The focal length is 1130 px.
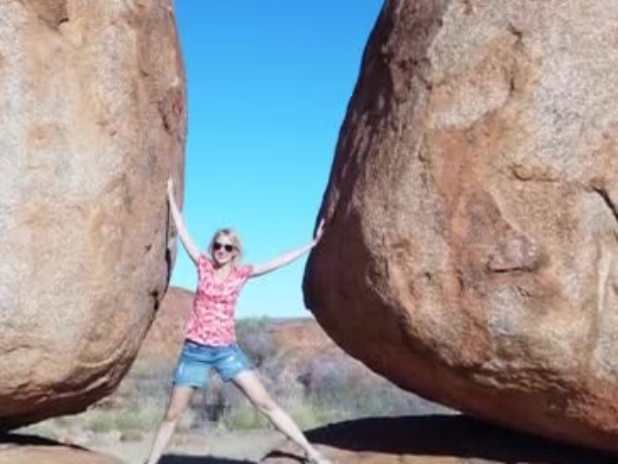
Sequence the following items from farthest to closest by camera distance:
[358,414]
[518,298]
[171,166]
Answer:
[358,414] → [171,166] → [518,298]

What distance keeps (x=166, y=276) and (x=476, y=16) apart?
1.89 m

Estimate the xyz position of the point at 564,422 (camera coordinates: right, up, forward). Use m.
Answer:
(1.02, -0.76, 4.60)

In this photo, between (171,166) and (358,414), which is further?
(358,414)

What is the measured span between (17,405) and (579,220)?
235 centimetres

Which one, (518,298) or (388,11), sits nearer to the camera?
(518,298)

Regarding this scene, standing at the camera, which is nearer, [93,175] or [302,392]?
[93,175]

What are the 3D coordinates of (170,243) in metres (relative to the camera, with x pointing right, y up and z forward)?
(-0.65, -0.05, 5.30)

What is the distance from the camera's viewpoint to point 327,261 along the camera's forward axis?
5.06 m

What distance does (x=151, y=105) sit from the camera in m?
4.86

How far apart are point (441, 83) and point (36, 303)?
181cm

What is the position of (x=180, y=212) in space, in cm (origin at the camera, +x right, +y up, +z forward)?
(-60, 9, 525)

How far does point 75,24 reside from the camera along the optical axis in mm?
4525

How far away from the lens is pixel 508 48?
4.42 metres

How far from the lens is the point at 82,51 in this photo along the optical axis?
178 inches

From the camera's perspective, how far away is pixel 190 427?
1182cm

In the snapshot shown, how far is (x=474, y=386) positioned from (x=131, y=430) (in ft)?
23.7

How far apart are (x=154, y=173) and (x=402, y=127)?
43.3 inches

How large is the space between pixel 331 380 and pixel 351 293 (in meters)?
13.7

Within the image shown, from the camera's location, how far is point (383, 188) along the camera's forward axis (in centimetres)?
460

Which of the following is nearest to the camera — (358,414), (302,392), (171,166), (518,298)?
(518,298)

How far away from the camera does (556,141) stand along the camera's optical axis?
428 centimetres

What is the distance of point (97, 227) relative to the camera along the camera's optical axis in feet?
14.6
